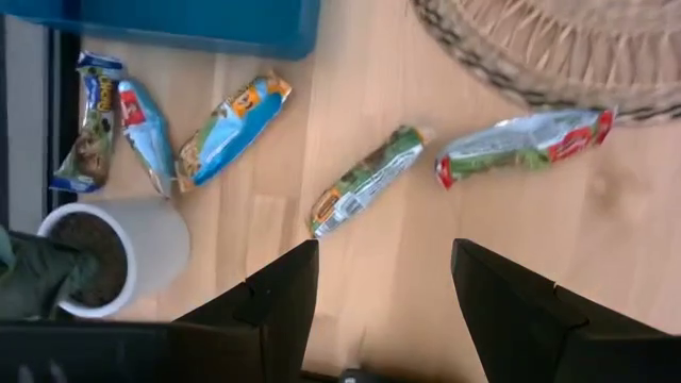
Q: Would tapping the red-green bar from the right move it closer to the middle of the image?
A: yes
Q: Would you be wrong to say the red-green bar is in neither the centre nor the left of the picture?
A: no
